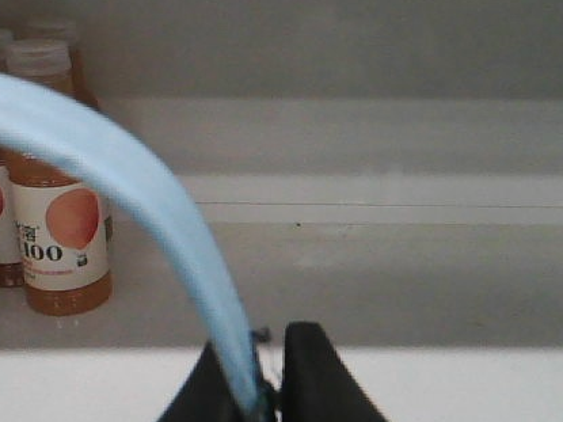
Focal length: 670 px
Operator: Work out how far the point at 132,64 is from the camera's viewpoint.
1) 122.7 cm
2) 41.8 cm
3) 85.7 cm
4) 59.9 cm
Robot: 4) 59.9 cm
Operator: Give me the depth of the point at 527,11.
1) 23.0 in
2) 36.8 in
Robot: 1) 23.0 in
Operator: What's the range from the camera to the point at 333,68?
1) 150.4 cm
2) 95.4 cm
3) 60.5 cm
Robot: 3) 60.5 cm
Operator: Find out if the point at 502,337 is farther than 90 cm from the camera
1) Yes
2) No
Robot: 2) No
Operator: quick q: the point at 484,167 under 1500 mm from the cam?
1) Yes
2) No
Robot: 1) Yes
